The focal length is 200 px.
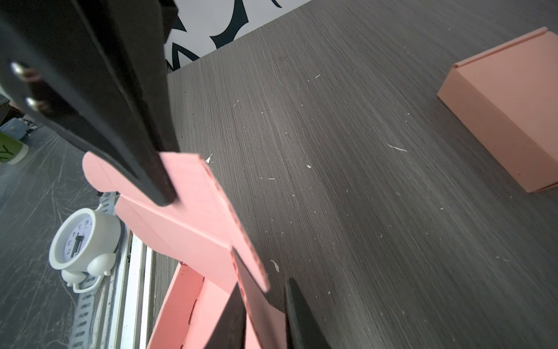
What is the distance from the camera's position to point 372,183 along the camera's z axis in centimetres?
24.9

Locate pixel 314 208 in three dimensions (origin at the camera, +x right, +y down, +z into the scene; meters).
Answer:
(0.063, 0.040, 0.256)

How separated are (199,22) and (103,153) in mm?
581

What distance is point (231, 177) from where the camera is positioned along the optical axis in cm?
31.8

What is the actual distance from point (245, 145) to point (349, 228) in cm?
20.4

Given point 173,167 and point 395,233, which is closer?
point 173,167

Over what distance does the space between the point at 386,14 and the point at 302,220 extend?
409 mm

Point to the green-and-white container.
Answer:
(10, 149)

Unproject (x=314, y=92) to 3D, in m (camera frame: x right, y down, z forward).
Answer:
(0.084, -0.138, 0.345)

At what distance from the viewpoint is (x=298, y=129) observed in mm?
320

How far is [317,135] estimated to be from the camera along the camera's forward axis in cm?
30.4

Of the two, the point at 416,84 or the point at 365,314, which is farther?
the point at 416,84

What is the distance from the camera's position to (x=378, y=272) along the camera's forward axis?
20.8cm

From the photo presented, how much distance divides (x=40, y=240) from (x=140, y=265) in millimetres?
267

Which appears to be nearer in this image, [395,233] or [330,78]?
[395,233]

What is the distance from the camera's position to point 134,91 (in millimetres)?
76

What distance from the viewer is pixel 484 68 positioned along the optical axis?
22.6cm

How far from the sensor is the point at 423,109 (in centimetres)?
27.1
